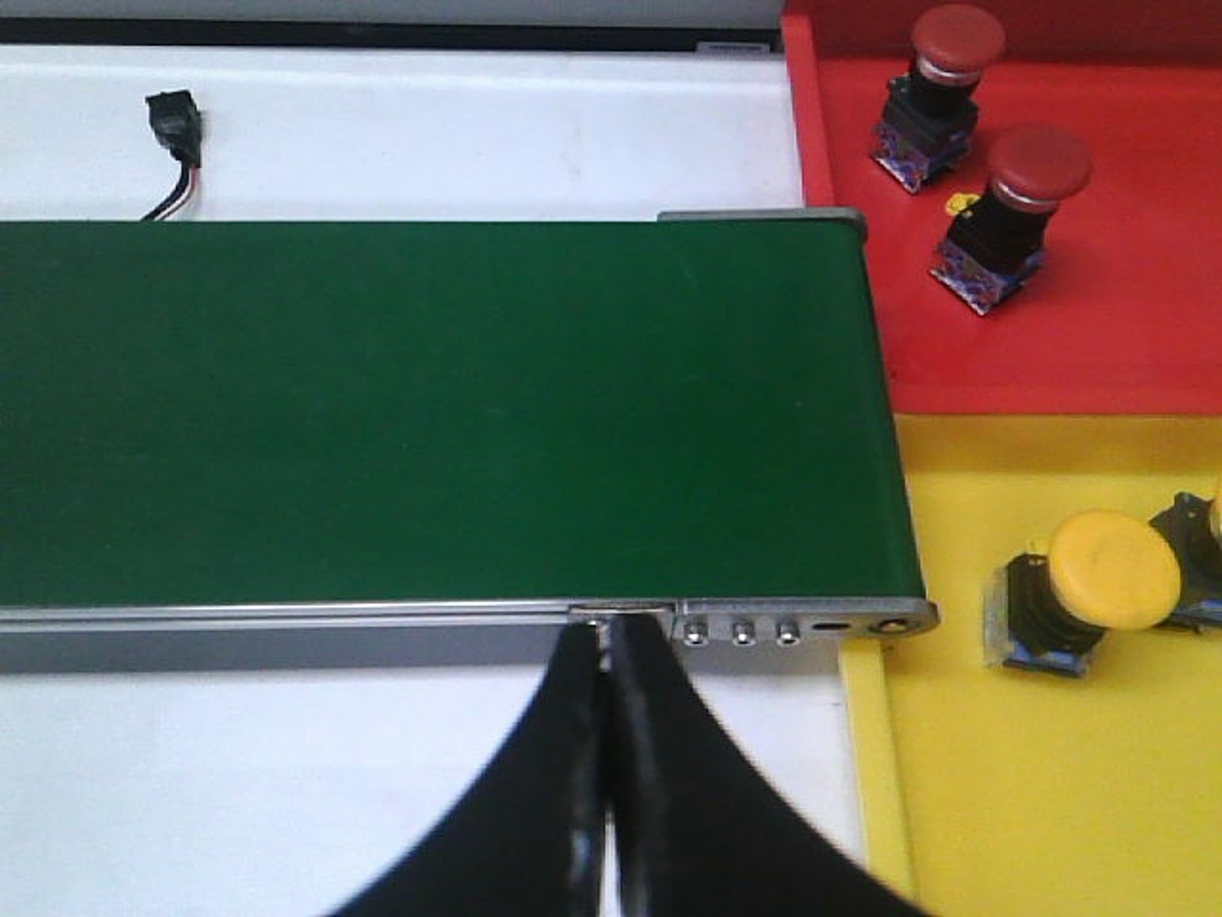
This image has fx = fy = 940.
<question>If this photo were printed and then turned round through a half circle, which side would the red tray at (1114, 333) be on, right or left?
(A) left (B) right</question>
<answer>(A) left</answer>
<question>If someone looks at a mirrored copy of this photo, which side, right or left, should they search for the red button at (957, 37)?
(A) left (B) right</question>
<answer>(A) left</answer>
